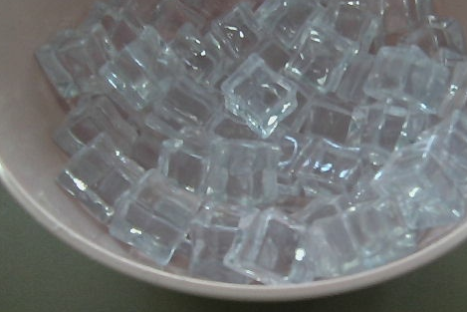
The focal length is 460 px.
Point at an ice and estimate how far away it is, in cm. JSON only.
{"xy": [152, 218], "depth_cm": 16.7}
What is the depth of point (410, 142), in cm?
18.3
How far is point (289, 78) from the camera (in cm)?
20.2
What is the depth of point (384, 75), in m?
0.188
